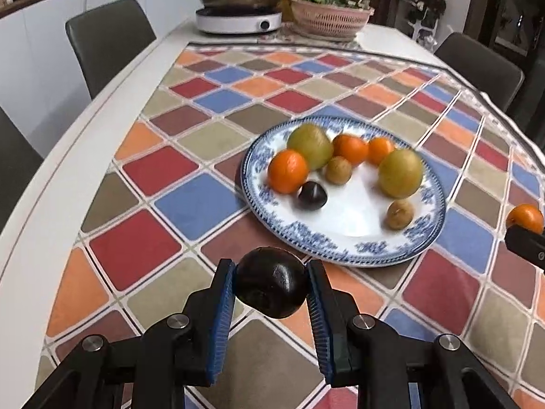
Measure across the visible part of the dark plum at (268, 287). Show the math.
True size: about 2.6 cm
Edges: (256, 310), (288, 251)
Size in the image = sqrt((288 - 256)^2 + (310 - 251)^2) = 67 px
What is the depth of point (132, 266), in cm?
21.7
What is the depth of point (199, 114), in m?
0.39
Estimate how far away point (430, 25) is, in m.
1.65
